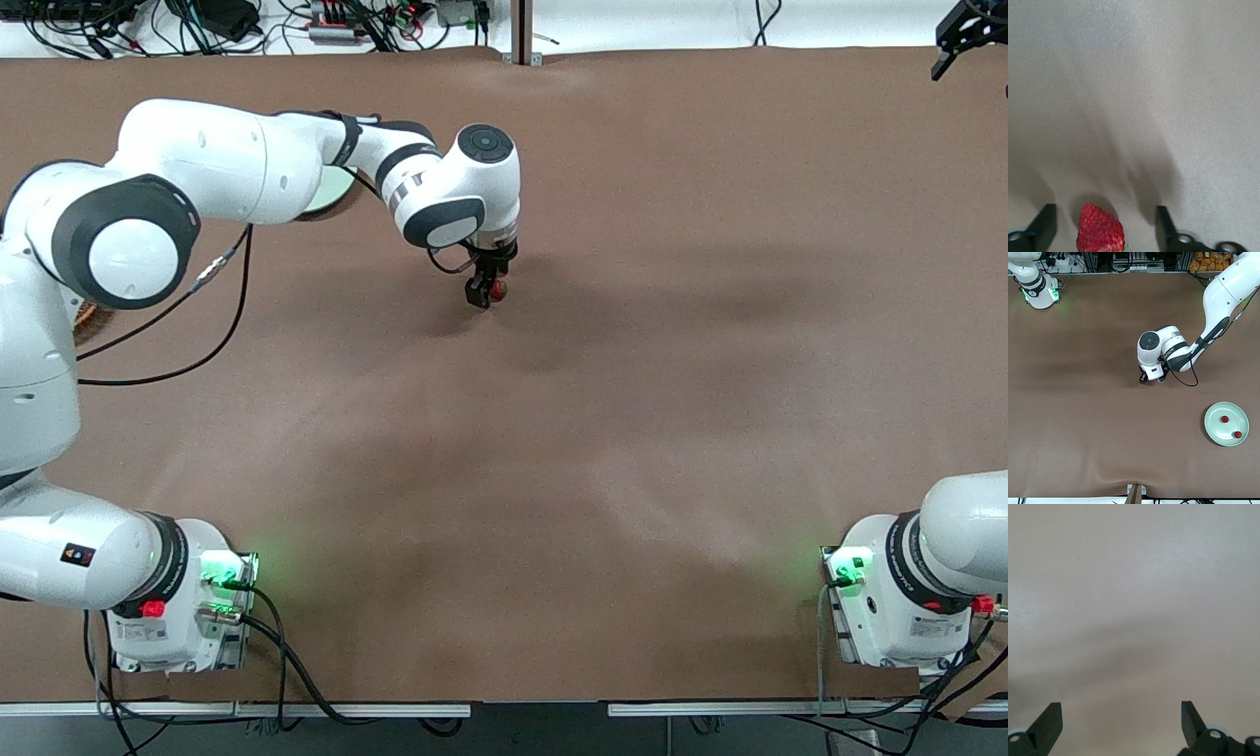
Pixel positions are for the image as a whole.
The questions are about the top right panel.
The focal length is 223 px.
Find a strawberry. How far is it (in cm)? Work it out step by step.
Position in the image: (1099, 235)
Endpoints: (1077, 233), (1125, 239)
Apparent size = sqrt((1125 - 1077)**2 + (239 - 233)**2) = 48 px
Actual size ~ 3.0 cm
Depth = focal length * actual size / apparent size = 223 * 3.0 / 48 = 13.9 cm
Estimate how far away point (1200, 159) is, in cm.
14.6
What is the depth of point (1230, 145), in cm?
14.4
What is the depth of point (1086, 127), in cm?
14.6
